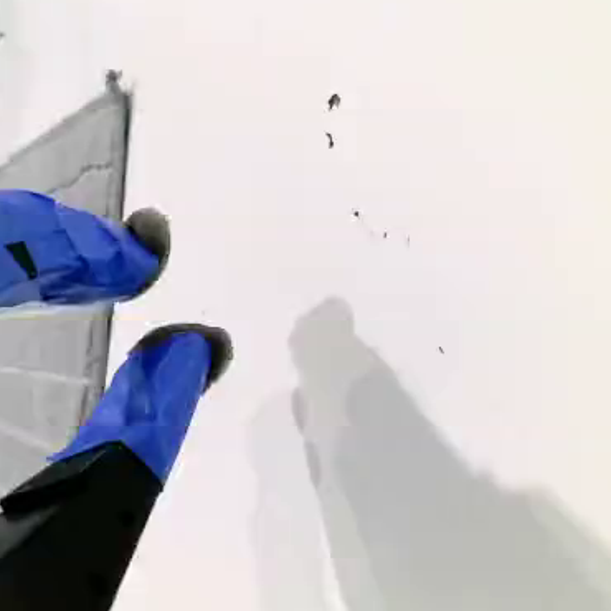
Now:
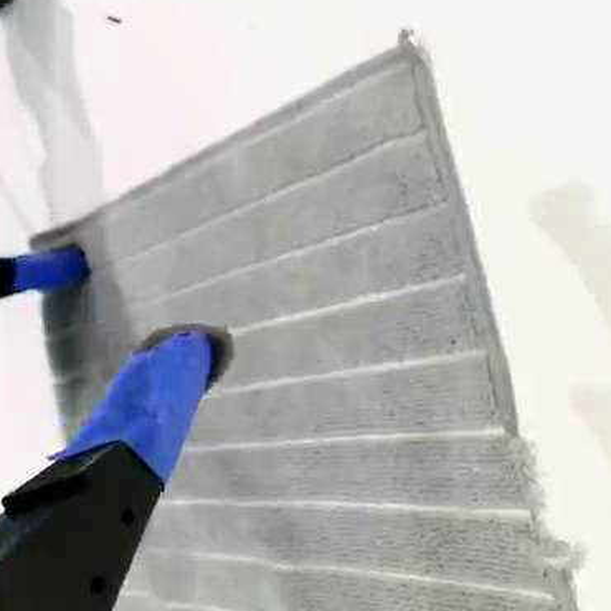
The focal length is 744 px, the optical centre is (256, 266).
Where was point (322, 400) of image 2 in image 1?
[7, 360]
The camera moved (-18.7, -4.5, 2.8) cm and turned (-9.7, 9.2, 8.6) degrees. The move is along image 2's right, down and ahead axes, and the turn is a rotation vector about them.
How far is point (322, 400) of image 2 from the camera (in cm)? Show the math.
In image 1: (7, 360)
Lens distortion: small
Without the rotation = (7, 360) rotated by (9.7, -9.2, -8.6) degrees = (-122, 283)
Parallax in x = -122 - 322 = -444 px
Pixels from centre = -122 - 256 = -378 px
Depth = (focal length * move right - pixels from centre * move ahead) / parallax = (744 * (-18.7) - (-378) * 2.8) / (-444) = (-13912.8 - (-1058.4)) / (-444) = -12854.4 / (-444) = 29.0 cm
